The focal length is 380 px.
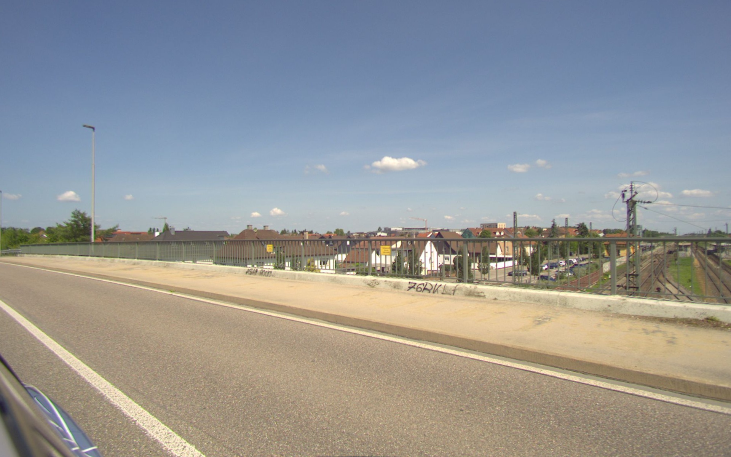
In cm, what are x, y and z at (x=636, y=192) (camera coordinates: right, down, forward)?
(1482, -180, 2034)

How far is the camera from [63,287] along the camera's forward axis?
12.0 metres

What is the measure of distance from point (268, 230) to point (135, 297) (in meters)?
52.1

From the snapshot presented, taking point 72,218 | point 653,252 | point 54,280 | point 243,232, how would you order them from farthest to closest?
point 243,232 → point 72,218 → point 54,280 → point 653,252

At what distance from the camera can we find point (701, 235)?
17.5 feet

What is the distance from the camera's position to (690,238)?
5343 mm

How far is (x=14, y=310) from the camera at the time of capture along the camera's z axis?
796 centimetres

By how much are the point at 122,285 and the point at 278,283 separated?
5.42m

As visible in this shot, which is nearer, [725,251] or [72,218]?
[725,251]

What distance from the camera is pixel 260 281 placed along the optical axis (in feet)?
35.8

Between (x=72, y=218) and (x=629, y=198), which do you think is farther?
(x=72, y=218)

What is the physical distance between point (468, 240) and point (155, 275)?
11.2 metres

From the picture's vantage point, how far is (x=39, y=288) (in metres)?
11.6

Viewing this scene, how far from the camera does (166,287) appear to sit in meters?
10.4

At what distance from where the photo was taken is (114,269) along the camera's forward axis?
16.8m

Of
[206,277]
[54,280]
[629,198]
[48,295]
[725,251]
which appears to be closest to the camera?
[725,251]

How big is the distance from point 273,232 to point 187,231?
66.4ft

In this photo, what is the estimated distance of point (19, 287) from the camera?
1215cm

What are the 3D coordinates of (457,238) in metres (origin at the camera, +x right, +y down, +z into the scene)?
(1.99, 0.23, 7.72)

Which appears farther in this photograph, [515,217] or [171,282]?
[515,217]

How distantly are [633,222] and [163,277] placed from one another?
74.0 feet

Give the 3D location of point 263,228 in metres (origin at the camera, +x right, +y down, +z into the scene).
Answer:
(-15.26, 0.15, 60.36)

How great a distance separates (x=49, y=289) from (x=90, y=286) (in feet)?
3.44
